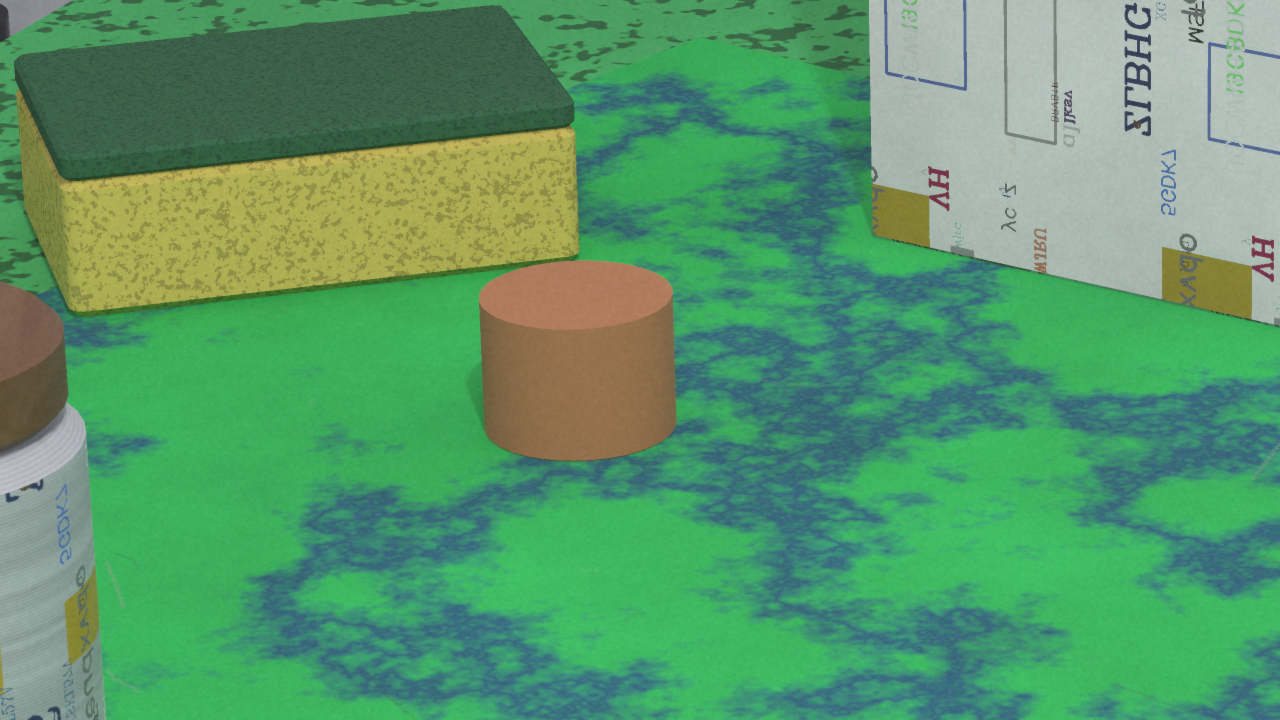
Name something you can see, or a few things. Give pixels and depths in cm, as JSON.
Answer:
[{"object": "cap", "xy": [578, 360], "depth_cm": 111.8}]

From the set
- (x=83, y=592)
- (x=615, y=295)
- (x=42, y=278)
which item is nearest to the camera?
(x=83, y=592)

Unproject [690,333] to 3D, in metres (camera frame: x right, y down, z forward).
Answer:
(0.010, -0.005, 1.189)

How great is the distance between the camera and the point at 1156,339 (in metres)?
1.178

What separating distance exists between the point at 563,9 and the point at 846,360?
248mm

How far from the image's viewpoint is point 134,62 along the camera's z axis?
49.20 inches

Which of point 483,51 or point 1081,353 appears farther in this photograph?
point 483,51

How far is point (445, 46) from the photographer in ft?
4.112

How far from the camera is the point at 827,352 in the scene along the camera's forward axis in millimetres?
1177

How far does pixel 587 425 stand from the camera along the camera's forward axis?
1.123 metres

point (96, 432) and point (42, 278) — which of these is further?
point (42, 278)

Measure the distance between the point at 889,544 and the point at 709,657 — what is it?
60 mm

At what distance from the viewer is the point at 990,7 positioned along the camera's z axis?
1.200 metres

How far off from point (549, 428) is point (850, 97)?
226 millimetres

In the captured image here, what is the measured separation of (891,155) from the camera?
4.032 ft

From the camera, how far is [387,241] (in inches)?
47.91

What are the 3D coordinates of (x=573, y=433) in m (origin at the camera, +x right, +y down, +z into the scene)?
(-0.013, 0.014, 1.124)

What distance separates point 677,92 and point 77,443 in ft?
1.374
